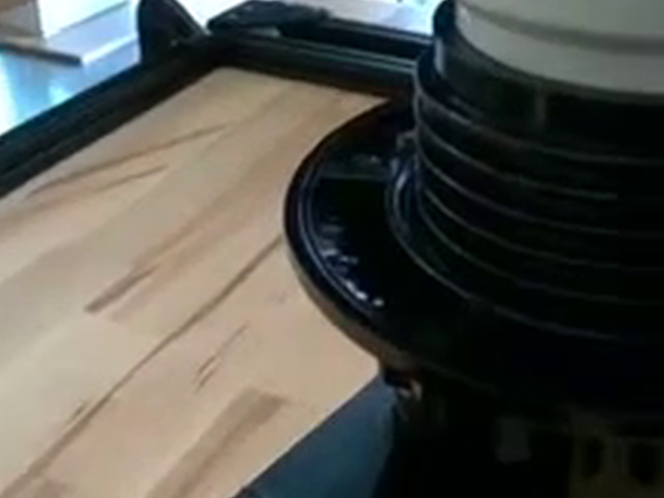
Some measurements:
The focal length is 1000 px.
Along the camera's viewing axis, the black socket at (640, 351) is 2.8 inches out.
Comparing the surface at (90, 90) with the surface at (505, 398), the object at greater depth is the surface at (90, 90).
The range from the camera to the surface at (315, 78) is 25.6 inches.
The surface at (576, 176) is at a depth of 2.8 inches.
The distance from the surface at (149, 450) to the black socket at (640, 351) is 11.8 inches.
